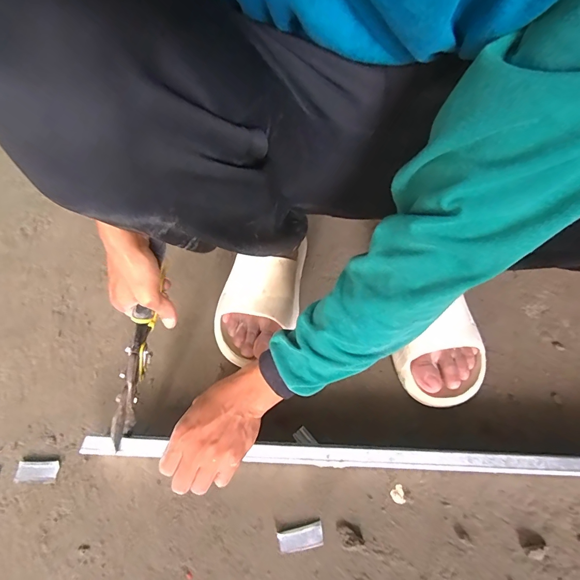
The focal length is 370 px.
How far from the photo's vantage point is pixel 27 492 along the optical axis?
1.360 ft

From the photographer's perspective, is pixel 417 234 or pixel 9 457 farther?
pixel 9 457

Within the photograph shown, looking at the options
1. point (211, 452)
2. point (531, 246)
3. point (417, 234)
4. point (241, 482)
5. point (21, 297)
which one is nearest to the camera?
point (531, 246)

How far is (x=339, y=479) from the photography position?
16.62 inches

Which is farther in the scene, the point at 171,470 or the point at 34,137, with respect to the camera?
the point at 171,470

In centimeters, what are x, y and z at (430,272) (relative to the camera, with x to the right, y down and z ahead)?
(9.9, -1.3, 26.1)

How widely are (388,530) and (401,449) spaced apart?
8.7 cm

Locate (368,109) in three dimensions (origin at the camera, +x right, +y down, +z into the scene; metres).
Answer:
(0.066, -0.152, 0.311)

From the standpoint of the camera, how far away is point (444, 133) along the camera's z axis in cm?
21.9

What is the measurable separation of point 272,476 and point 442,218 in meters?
0.342

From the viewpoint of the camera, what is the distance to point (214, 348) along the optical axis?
20.22 inches

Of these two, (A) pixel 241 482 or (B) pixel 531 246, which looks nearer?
(B) pixel 531 246

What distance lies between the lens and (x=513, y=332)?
527mm

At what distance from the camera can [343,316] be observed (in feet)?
1.025

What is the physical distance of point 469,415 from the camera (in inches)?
18.09

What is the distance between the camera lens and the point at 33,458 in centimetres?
43.3

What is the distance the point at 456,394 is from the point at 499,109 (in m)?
0.356

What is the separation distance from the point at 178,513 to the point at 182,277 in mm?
323

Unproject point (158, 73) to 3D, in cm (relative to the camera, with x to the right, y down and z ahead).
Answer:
(-5.9, -9.6, 16.4)

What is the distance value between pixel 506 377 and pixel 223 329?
38.5 cm

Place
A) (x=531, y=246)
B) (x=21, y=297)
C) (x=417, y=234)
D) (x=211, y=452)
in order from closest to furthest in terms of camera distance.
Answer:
1. (x=531, y=246)
2. (x=417, y=234)
3. (x=211, y=452)
4. (x=21, y=297)

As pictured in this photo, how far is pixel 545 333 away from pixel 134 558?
58.7cm

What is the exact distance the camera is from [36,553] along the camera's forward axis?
15.10 inches
